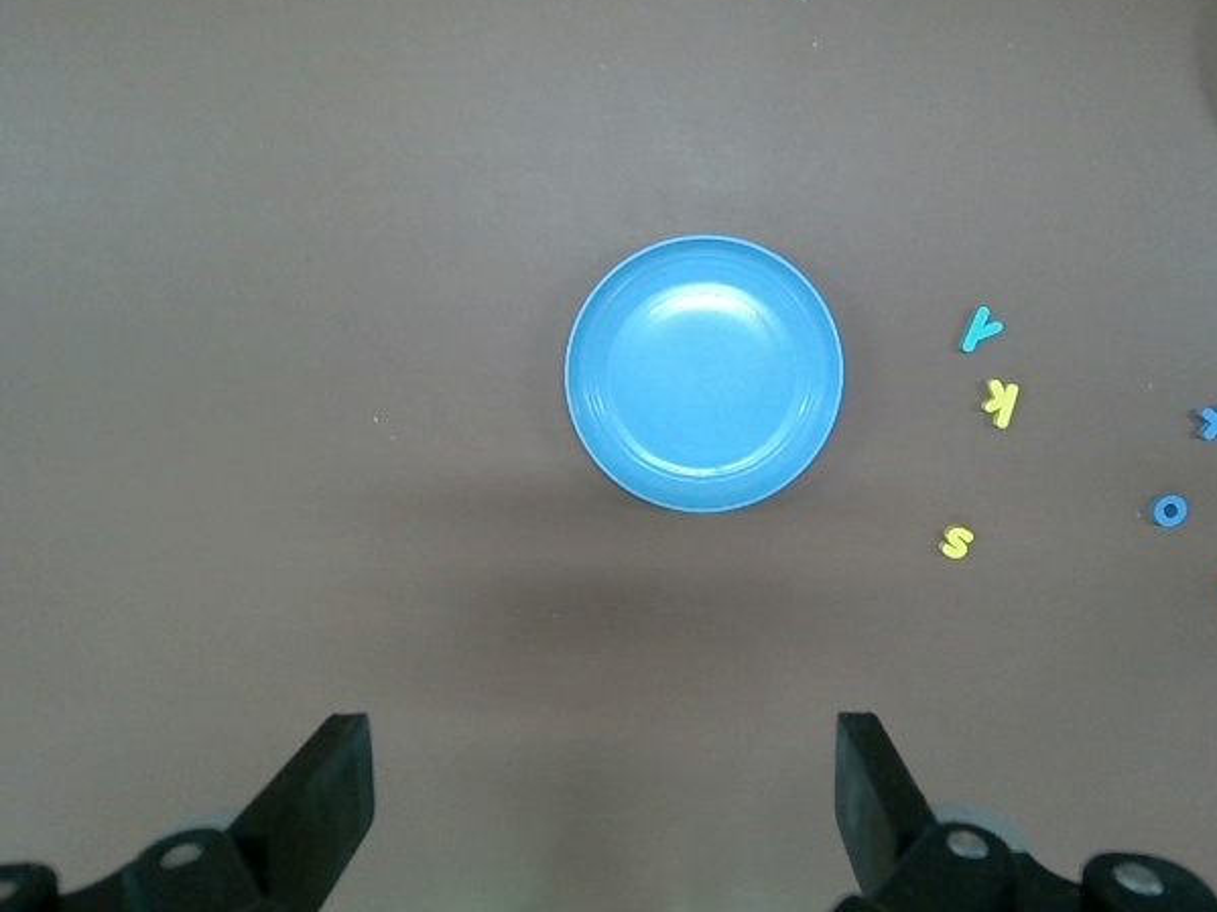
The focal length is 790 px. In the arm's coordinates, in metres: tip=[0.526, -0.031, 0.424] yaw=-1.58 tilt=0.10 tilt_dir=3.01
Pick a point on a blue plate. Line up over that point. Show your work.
Blue plate: at (706, 362)
Spot straight below the gripper: (648, 411)
Gap right in the picture ≈ 0.042 m
Gap up in the picture ≈ 0.034 m
Picture right, in the arm's axes = (cos(yaw), sin(yaw)) = (cos(-1.58), sin(-1.58)) = (-0.009, -1.000)
Picture up, in the arm's axes = (-sin(yaw), cos(yaw)) = (1.000, -0.009)
Move = gap right × picture right + gap up × picture up = 0.042 × (-0.009, -1.000) + 0.034 × (1.000, -0.009) = (0.034, -0.042) m
Target = tip + move = (0.526, -0.031) + (0.034, -0.042) = (0.560, -0.073) m
Length of the move = √(0.034² + (-0.042)²) = 0.054 m
Lined up to begin with (within 0.02 m)? 0.054 ≥ 0.02, so no
